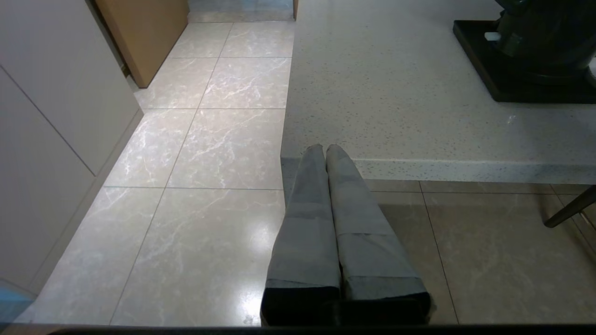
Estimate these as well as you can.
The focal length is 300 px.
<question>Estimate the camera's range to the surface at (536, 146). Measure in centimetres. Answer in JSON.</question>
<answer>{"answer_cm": 38}</answer>
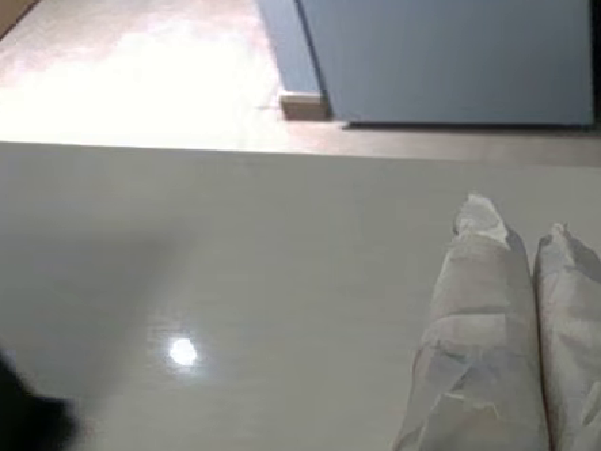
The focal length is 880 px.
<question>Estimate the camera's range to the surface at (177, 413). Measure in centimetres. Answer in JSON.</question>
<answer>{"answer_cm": 52}</answer>
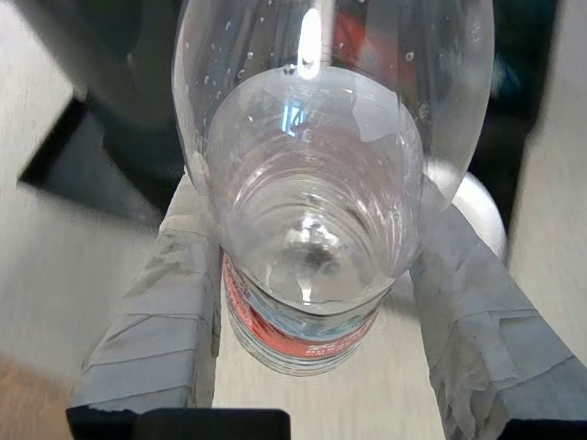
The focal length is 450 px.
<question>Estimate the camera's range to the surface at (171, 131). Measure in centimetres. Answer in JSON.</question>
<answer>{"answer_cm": 31}</answer>
